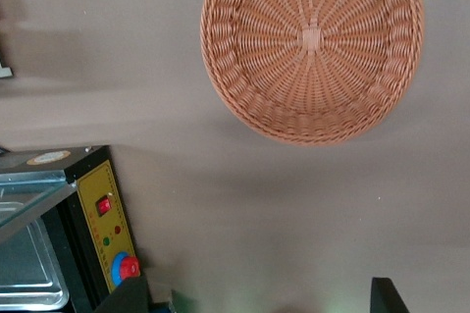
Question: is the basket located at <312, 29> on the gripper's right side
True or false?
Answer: true

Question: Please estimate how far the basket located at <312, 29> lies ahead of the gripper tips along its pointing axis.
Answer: about 409 millimetres

